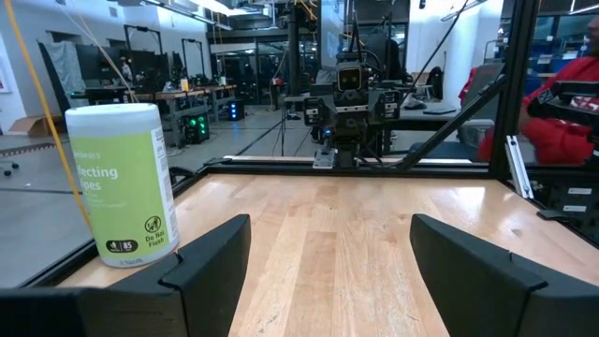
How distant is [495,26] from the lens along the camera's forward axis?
488.0cm

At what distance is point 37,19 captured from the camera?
4.820 meters

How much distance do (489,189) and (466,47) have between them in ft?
17.811

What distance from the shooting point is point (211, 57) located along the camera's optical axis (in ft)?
18.662

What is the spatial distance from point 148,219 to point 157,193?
37 millimetres

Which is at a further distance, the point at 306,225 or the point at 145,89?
the point at 145,89

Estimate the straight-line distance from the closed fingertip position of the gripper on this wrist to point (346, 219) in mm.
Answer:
436

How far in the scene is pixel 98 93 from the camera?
3923 mm

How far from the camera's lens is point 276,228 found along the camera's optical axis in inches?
20.13

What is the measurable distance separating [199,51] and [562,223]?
6.074 m

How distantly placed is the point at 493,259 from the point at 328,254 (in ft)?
1.247

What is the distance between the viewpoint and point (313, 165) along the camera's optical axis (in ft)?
2.576

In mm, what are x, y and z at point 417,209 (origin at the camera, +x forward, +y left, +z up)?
(570, -218, -71)

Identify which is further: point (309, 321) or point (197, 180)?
point (197, 180)

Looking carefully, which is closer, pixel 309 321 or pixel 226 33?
pixel 309 321

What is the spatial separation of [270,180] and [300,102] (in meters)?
0.694

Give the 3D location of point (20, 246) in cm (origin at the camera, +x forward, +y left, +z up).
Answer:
(204.9, 192.2, -51.3)

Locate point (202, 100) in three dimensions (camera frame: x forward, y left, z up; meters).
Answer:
(5.348, 1.753, 1.251)

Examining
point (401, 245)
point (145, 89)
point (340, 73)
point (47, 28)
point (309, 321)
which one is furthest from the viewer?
point (47, 28)

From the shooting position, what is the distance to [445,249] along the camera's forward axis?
0.084 m

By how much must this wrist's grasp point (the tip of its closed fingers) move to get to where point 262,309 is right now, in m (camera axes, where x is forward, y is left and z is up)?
(0.226, 0.054, -0.134)

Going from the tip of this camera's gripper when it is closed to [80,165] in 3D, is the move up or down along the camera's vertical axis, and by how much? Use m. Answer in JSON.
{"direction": "up", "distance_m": 0.027}

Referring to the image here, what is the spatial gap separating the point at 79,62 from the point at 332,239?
4.534 meters

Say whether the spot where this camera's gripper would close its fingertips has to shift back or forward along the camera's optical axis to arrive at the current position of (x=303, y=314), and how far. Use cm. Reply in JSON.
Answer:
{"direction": "forward", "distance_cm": 21.9}

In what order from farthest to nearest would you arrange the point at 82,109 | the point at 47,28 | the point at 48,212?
the point at 47,28, the point at 48,212, the point at 82,109

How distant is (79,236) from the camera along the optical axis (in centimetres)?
215.8

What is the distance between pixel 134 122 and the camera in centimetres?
37.0
